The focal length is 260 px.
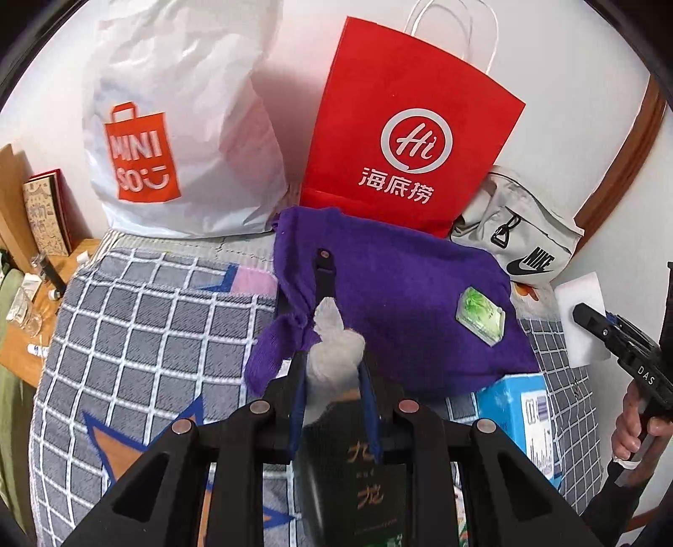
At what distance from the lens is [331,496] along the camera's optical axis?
0.125 m

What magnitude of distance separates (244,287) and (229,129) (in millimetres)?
159

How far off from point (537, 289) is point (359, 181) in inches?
19.06

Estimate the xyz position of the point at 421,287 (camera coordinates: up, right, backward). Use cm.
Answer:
(0.7, 11.7, -33.0)

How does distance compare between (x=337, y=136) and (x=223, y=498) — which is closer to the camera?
(x=223, y=498)

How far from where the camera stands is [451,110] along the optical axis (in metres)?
0.208

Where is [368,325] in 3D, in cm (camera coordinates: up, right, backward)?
(-3.5, 3.8, -27.4)

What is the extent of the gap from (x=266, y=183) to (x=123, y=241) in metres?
0.197

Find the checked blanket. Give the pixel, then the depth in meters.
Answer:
(147, 337), 0.201 meters

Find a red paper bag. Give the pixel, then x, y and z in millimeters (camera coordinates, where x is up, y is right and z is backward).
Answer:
[404, 139], at (170, 80, -244)

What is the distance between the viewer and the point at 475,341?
0.303 m

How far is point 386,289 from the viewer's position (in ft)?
1.022

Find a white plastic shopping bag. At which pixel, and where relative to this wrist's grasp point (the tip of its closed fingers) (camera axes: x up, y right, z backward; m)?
(181, 126), offset (0.161, -0.115, -0.011)

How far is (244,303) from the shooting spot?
0.252 meters

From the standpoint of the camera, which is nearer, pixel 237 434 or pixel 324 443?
pixel 237 434

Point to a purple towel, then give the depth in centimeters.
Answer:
(400, 303), 30.5 centimeters

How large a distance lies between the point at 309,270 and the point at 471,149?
0.247m

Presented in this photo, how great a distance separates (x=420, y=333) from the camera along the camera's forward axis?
0.287 metres

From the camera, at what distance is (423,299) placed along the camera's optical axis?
12.58 inches

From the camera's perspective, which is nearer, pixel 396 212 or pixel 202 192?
pixel 202 192

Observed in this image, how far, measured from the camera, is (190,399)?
186 millimetres

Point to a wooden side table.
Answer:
[15, 348]
